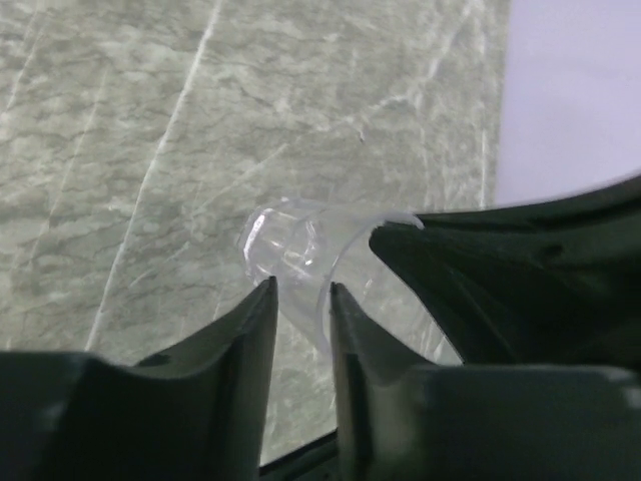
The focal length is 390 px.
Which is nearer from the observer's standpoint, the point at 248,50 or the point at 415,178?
the point at 248,50

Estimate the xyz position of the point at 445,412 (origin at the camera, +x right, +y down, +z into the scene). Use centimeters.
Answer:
(1.0, 1.3, 3.1)

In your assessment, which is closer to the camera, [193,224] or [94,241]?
[94,241]

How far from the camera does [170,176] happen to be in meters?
0.249

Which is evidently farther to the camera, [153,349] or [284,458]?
[284,458]

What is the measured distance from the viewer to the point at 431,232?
143mm

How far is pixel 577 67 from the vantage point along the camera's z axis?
1.509 ft

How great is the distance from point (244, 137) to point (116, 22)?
9.9 cm

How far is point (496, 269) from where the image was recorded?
12.7 cm

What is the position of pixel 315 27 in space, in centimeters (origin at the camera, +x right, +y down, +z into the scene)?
(-0.3, -17.0, 30.7)

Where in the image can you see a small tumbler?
(285, 246)

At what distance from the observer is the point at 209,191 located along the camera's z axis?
0.878 feet

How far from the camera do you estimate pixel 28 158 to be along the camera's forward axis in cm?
20.2

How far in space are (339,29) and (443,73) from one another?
0.152 metres

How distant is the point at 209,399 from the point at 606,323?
0.100 metres

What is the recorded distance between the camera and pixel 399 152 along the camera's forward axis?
0.388m

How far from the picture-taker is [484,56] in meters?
0.467

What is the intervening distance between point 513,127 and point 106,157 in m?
0.494
